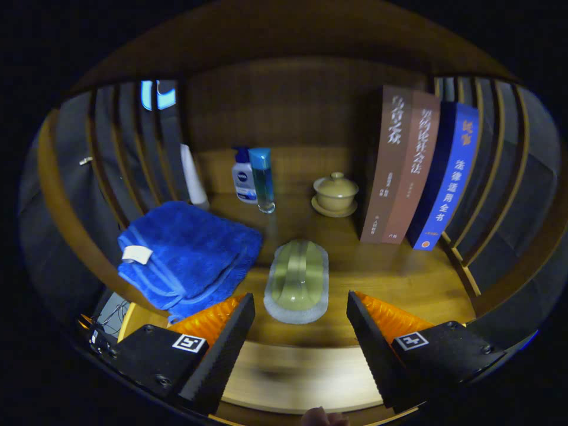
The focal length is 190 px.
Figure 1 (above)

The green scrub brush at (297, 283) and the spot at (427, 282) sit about nineteen centimetres from each other.
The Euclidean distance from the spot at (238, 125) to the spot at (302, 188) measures twenty-one centimetres.
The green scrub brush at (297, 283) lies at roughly eighteen centimetres from the camera.
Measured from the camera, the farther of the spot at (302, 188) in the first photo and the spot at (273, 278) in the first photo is the spot at (302, 188) in the first photo.
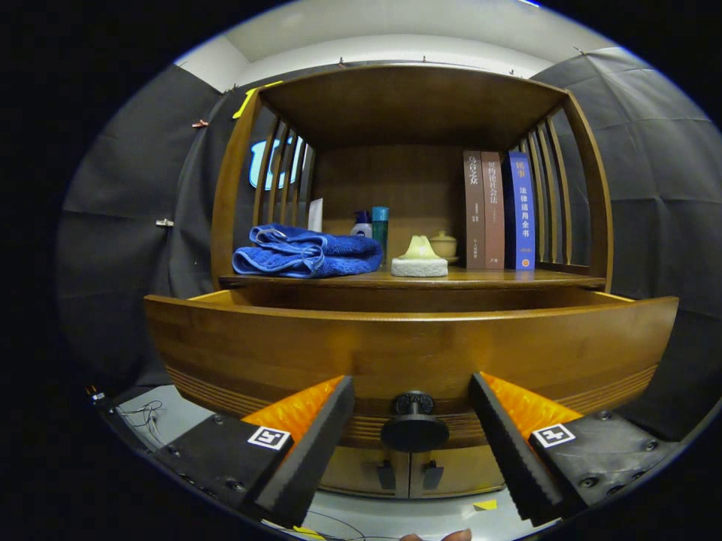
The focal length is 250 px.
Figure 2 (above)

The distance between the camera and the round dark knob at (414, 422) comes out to ten centimetres.
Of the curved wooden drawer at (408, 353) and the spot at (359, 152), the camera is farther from the spot at (359, 152).
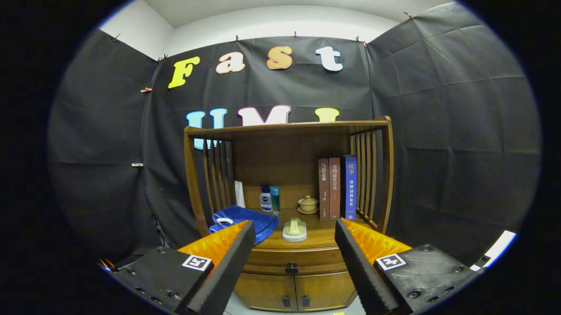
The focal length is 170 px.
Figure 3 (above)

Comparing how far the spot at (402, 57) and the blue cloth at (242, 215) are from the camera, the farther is the spot at (402, 57).
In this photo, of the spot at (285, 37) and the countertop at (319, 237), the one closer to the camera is the countertop at (319, 237).
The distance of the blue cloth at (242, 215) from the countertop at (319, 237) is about twenty-six centimetres.
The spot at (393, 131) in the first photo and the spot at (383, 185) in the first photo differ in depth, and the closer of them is the spot at (393, 131) in the first photo.
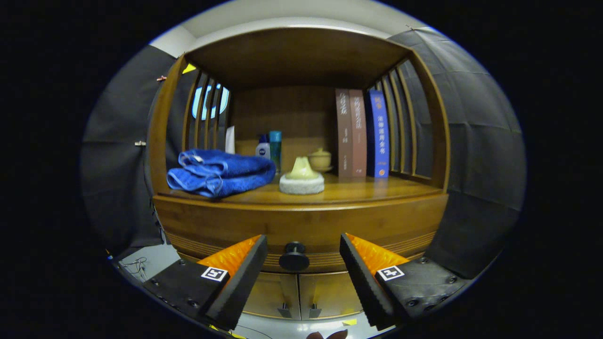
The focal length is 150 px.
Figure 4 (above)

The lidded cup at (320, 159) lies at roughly forty-three centimetres from the camera.
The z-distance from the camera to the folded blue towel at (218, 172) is twenty-two centimetres.
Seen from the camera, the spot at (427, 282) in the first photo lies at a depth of twenty centimetres.
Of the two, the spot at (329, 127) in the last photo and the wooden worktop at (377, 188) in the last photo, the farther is the spot at (329, 127) in the last photo.
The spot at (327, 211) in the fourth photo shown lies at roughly eighteen centimetres from the camera.
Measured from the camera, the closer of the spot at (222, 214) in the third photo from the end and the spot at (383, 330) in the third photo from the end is the spot at (383, 330) in the third photo from the end.
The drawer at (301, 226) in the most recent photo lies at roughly nineteen centimetres from the camera.
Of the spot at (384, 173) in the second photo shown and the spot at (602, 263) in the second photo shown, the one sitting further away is the spot at (384, 173) in the second photo shown.
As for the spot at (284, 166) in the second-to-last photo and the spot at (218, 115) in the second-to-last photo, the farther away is the spot at (218, 115) in the second-to-last photo.
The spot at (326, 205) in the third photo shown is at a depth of fifty-seven centimetres.
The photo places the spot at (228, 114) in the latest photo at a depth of forty-eight centimetres.
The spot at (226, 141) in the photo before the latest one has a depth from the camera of sixty-nine centimetres.
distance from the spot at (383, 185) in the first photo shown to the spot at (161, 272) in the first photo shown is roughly thirty centimetres
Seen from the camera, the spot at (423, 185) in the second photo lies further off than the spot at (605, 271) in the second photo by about thirty-seven centimetres.
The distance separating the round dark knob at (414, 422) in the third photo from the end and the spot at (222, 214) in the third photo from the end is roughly thirty-five centimetres.
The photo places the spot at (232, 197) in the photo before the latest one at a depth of seventy centimetres.
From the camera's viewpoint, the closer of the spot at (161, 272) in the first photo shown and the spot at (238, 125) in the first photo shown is the spot at (161, 272) in the first photo shown.
